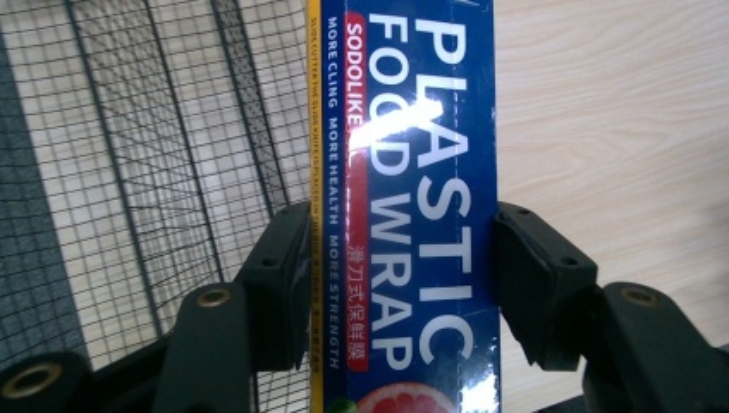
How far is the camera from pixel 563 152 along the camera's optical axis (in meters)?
0.388

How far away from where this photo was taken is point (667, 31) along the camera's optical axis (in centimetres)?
40.8

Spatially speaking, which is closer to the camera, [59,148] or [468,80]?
[468,80]

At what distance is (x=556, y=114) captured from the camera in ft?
1.272

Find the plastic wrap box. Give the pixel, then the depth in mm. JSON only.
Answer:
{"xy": [404, 207], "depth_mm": 90}

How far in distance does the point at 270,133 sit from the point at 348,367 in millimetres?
290

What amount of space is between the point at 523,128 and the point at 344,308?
35.7 cm

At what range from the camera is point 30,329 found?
2.186ft

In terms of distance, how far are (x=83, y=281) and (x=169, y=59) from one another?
20.7 centimetres

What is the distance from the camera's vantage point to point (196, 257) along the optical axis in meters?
0.333

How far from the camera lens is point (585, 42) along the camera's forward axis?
39.4 centimetres

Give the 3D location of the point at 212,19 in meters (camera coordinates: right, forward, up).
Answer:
(-0.139, 0.337, 0.170)

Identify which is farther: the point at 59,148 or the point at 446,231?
the point at 59,148

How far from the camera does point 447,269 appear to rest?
0.091 meters

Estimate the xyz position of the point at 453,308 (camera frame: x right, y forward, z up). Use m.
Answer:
(0.021, 0.090, -0.025)

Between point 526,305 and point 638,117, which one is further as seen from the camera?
point 638,117

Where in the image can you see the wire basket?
(157,172)

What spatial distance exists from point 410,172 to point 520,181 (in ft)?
1.070

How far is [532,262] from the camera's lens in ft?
0.254
